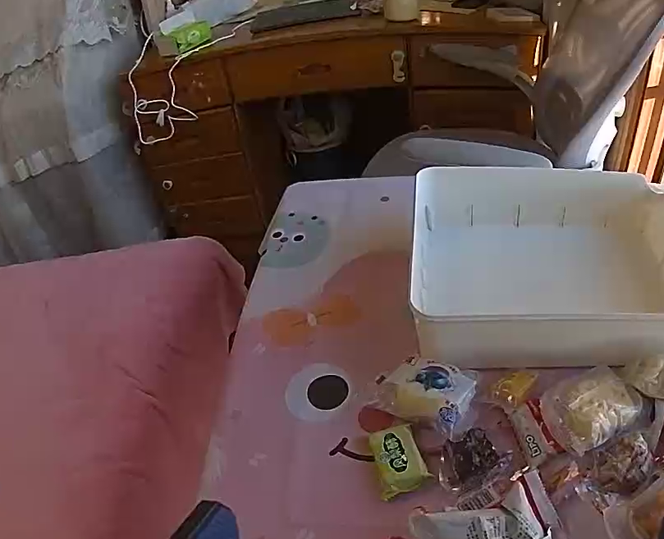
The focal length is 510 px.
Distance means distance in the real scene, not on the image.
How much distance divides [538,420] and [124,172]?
151.7 cm

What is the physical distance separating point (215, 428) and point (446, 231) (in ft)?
1.192

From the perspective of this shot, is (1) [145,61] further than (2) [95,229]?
No

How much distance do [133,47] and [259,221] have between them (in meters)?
0.751

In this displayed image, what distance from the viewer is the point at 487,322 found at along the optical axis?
411mm

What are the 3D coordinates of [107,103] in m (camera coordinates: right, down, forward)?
(-0.720, -0.539, 1.430)

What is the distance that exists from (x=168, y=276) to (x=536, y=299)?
2.031 ft

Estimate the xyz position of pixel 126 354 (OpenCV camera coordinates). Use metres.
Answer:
(-0.331, 0.120, 0.754)

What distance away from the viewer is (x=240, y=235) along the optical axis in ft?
5.545

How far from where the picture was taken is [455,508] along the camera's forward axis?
14.54 inches

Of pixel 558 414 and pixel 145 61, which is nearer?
pixel 558 414

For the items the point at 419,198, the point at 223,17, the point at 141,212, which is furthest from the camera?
the point at 141,212

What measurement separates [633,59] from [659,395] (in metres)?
0.509

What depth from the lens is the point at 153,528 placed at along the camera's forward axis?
0.614 metres

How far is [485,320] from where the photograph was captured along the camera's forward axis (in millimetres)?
409

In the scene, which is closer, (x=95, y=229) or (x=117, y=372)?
(x=117, y=372)

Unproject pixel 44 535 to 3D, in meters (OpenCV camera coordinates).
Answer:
(-0.425, 0.331, 0.553)

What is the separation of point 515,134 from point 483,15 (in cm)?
35.6

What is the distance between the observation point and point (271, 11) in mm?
1445

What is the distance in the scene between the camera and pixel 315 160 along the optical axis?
1765 mm

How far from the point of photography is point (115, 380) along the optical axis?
2.368ft

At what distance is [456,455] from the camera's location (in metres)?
0.390

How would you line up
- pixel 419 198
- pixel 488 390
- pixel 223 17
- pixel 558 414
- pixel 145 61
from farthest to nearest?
pixel 223 17 → pixel 145 61 → pixel 419 198 → pixel 488 390 → pixel 558 414
